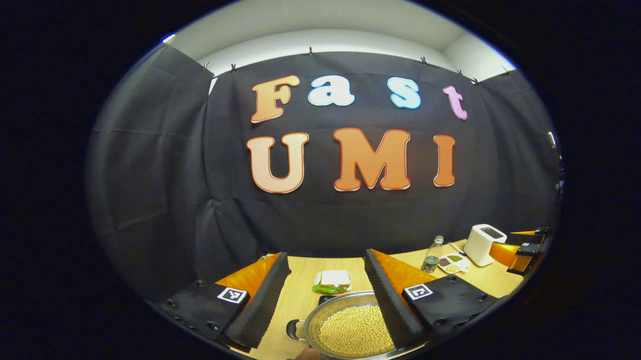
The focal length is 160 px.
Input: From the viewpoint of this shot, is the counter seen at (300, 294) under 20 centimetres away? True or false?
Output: False.
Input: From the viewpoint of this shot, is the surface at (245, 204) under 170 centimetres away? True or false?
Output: True.
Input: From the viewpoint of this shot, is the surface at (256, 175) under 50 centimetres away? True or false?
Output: False.
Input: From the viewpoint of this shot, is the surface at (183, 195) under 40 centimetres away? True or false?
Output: False.
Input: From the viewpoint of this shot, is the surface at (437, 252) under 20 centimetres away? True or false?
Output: False.
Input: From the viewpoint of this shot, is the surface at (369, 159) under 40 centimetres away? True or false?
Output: False.
